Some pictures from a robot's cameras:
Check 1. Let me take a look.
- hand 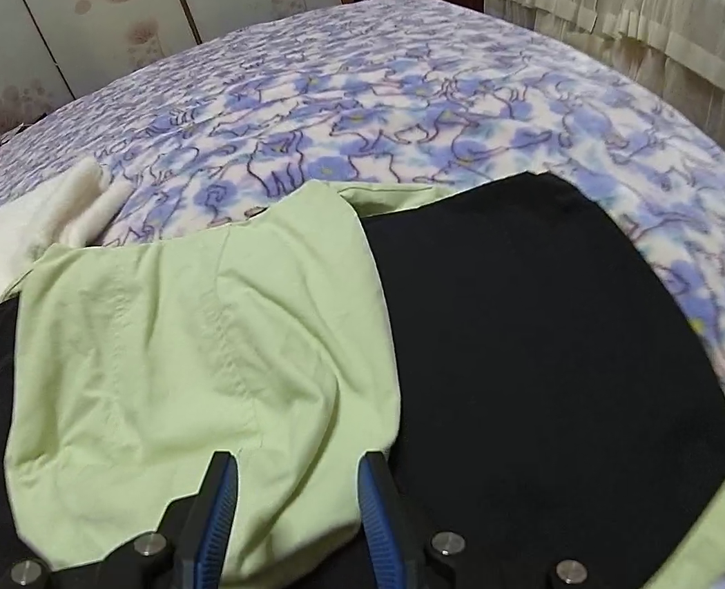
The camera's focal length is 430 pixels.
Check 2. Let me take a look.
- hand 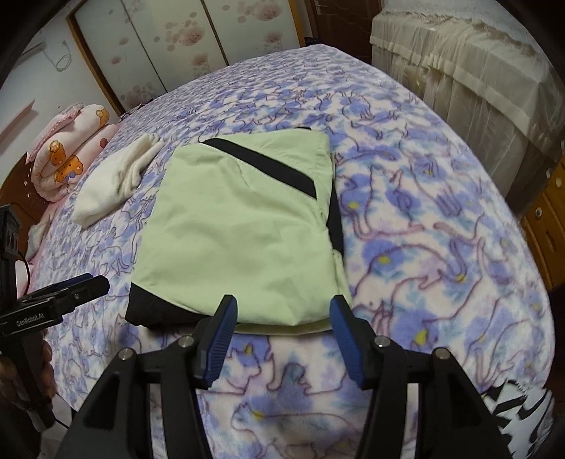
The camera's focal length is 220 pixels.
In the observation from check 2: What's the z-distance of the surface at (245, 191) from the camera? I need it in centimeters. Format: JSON {"value_cm": 26.7}
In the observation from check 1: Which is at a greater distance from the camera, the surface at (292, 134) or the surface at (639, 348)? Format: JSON {"value": "surface at (292, 134)"}
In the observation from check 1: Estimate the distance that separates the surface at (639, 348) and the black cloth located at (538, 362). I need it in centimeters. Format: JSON {"value_cm": 6.1}
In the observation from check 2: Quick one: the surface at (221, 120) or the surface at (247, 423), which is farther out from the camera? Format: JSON {"value": "surface at (221, 120)"}
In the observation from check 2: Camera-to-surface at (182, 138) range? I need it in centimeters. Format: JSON {"value_cm": 49.2}
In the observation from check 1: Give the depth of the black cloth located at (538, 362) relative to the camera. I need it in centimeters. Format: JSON {"value_cm": 20.4}
